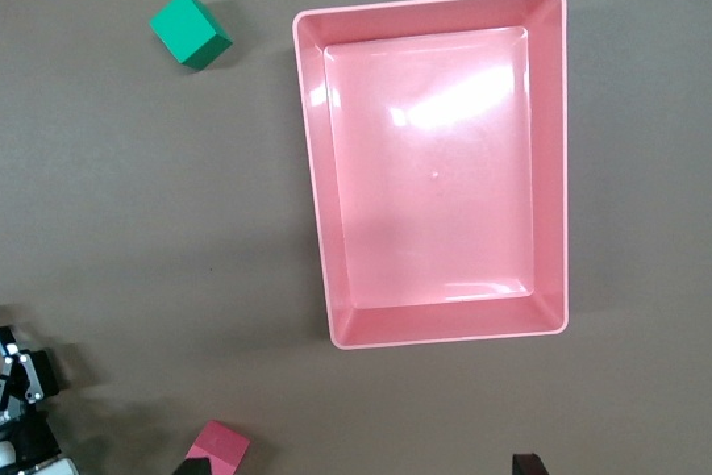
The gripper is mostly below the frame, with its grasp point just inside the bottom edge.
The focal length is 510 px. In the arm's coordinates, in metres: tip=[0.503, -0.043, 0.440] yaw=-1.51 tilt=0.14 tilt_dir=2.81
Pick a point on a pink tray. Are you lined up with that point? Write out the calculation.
Pink tray: pixel (433, 170)
Spot straight below the gripper: (402, 236)
Error right in the image ≈ 0.036 m
Error up in the image ≈ 0.075 m
Image right, in the arm's axes = (cos(yaw), sin(yaw)) = (cos(-1.51), sin(-1.51)) = (0.061, -0.998)
Image up, in the arm's axes = (-sin(yaw), cos(yaw)) = (0.998, 0.061)
Move = error right × image right + error up × image up = 0.036 × (0.061, -0.998) + 0.075 × (0.998, 0.061) = (0.077, -0.031) m
New position = tip + move = (0.503, -0.043) + (0.077, -0.031) = (0.580, -0.074) m
Length of the move = √(0.077² + (-0.031)²) = 0.083 m
Lined up (within 0.02 m)? 0.083 ≥ 0.02, so no
